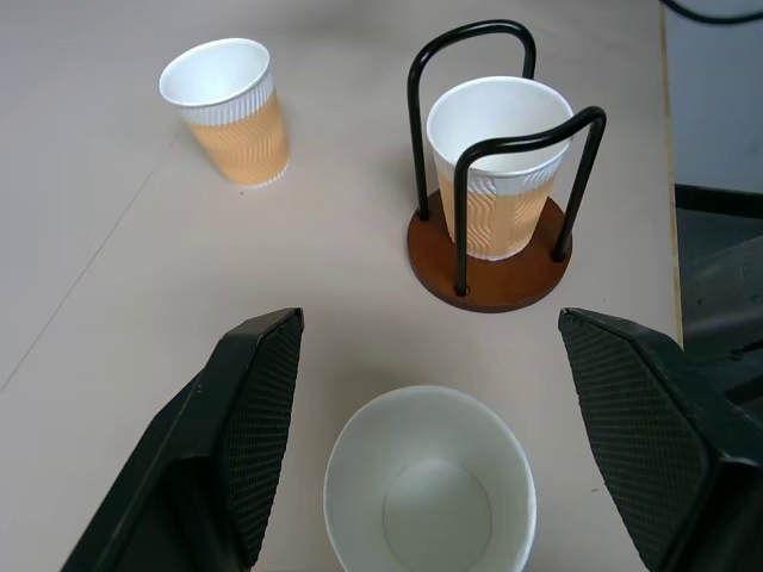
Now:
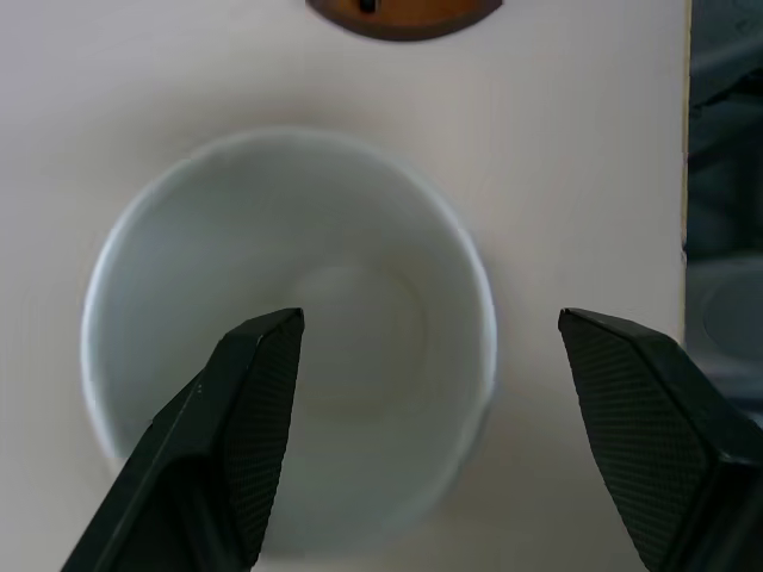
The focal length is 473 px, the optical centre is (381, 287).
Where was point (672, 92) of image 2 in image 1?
hidden
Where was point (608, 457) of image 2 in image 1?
on the gripper
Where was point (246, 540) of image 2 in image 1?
on the gripper
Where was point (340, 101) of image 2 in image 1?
[432, 349]
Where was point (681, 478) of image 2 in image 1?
on the gripper
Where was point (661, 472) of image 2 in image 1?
on the gripper
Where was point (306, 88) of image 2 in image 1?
[411, 338]
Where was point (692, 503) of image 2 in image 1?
on the gripper
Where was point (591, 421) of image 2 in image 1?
on the gripper
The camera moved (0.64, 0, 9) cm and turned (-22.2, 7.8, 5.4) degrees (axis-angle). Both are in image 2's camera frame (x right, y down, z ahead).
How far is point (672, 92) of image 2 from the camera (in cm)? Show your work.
In image 1: hidden, so can't triangulate
Depth ≈ 18.5 cm
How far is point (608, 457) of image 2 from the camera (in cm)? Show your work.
In image 1: it moves with the camera, so can't triangulate
Depth ≈ 8.1 cm
